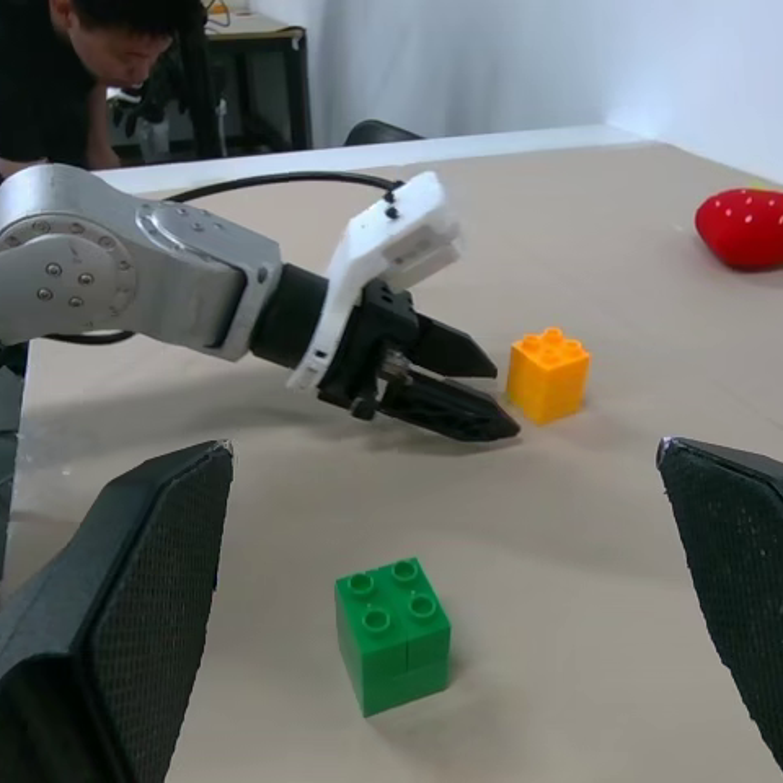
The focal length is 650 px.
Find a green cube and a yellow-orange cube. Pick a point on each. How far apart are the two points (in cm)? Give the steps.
Green cube: pixel (390, 620), depth ≈ 19.8 cm
Yellow-orange cube: pixel (547, 362), depth ≈ 32.7 cm
Gap in the image plane ≈ 11.7 cm
Depth gap = 32.7 - 19.8 = 12.9 cm
Total distance = √(gap in the image plane² + depth gap²) = √(11.7² + 12.9²) = 17.4 cm
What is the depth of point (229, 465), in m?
0.102
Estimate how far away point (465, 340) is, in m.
0.344
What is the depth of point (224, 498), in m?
0.100
